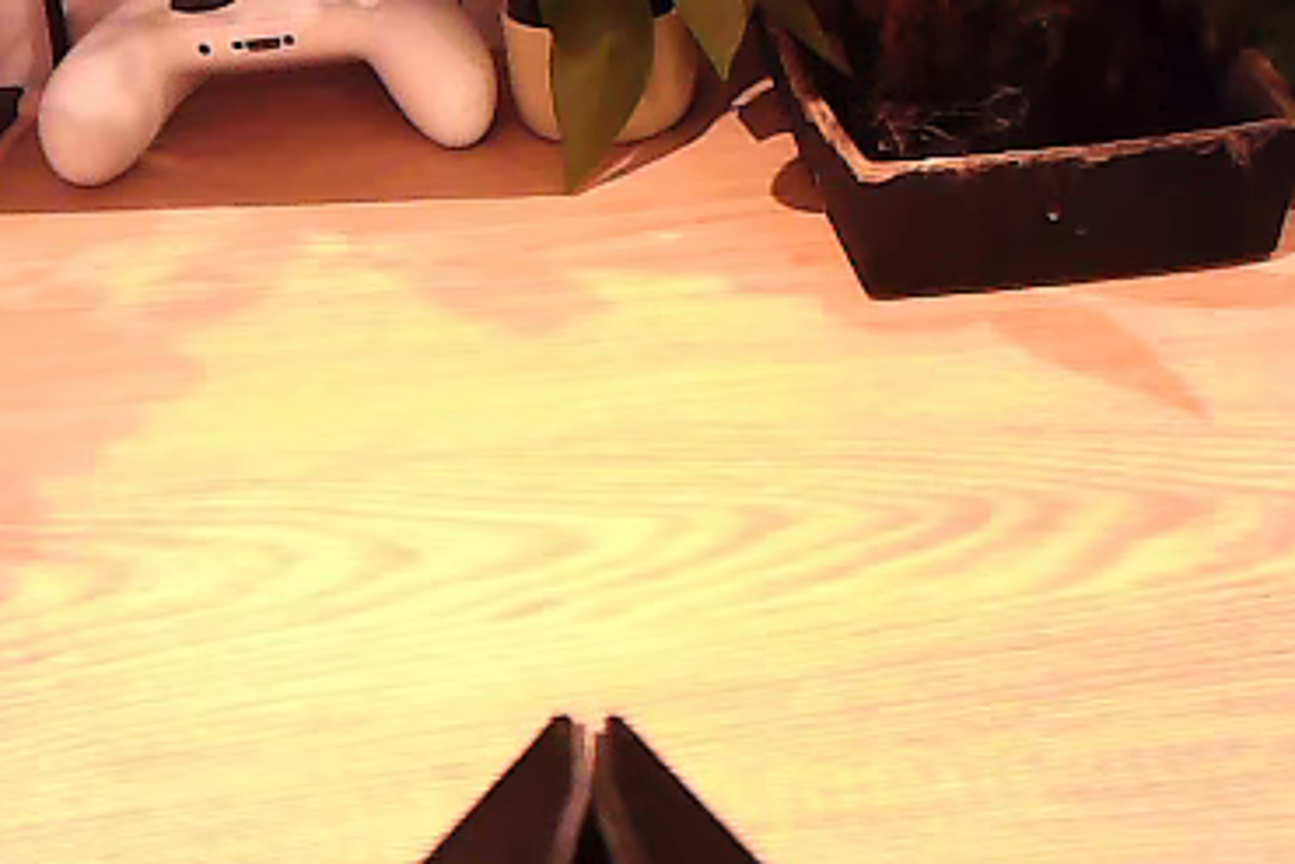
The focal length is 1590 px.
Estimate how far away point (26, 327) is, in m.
0.475
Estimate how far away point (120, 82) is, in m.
0.546
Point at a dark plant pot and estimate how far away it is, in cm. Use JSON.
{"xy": [1167, 201], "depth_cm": 42.7}
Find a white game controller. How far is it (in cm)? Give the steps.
Location: (337, 8)
Endpoints: (51, 79), (476, 35)
Apparent size = sqrt((476 - 51)**2 + (79 - 35)**2) = 427 px
Actual size ~ 14.6 cm
Distance = focal length * actual size / apparent size = 1590 * 14.6 / 427 = 54.4 cm
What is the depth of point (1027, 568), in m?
0.347
